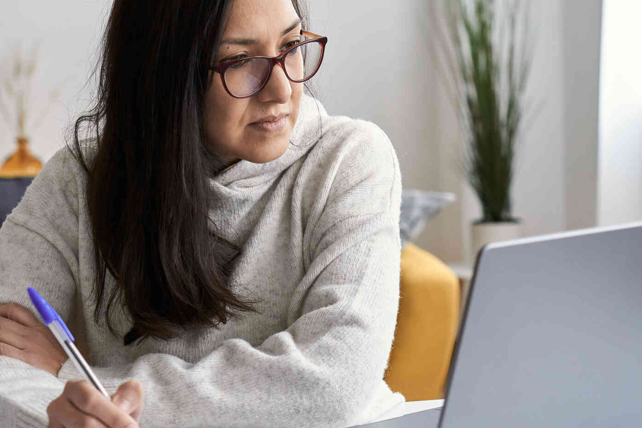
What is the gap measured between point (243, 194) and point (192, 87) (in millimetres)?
178

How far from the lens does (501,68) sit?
361 centimetres

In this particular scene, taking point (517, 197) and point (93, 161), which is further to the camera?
point (517, 197)

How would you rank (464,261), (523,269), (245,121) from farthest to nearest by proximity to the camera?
1. (464,261)
2. (245,121)
3. (523,269)

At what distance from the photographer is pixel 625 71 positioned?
3.11 meters

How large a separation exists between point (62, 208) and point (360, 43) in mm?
2856

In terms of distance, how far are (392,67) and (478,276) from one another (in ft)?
11.1

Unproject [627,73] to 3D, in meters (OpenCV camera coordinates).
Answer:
(1.02, -0.47, 3.10)

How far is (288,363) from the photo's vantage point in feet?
3.02

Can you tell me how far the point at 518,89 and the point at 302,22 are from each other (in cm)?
243

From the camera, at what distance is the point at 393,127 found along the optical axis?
396cm

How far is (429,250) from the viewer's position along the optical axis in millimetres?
4015

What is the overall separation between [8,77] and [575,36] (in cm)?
222

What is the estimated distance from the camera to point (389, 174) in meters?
1.18

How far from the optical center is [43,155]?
3.59 metres

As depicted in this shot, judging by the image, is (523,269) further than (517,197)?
No

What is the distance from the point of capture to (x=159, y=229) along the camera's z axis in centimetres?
110

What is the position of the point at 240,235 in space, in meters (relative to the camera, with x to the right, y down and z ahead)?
(-0.11, 0.03, 1.20)

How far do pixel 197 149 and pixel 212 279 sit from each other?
0.52ft

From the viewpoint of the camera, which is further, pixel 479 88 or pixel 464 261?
pixel 464 261

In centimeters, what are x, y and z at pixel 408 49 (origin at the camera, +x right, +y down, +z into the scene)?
(38, -71, 392)

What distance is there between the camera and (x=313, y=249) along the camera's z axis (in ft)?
3.80

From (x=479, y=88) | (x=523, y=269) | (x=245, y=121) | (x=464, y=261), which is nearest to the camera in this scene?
(x=523, y=269)
